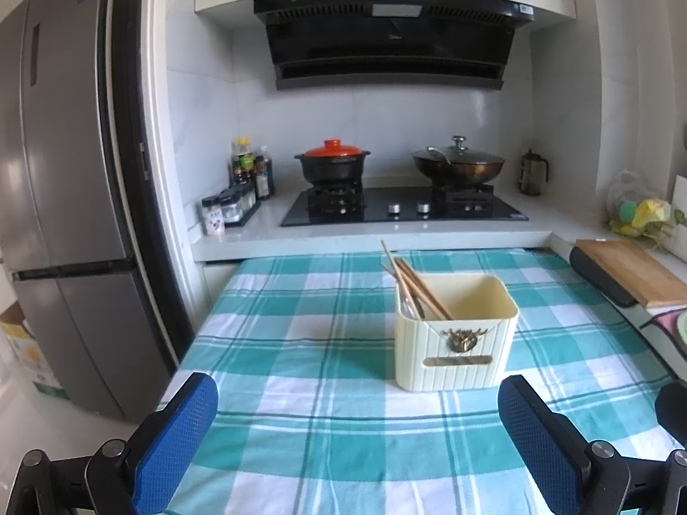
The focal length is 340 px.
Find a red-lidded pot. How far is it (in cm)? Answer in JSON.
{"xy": [329, 162], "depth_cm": 99.9}
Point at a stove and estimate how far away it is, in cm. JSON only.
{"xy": [341, 202], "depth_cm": 105.9}
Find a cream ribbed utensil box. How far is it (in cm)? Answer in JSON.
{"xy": [462, 354], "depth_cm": 41.7}
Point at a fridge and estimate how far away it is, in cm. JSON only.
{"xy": [73, 209], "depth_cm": 73.2}
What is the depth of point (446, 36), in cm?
92.4
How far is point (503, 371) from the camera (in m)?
0.47
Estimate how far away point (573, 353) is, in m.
0.49
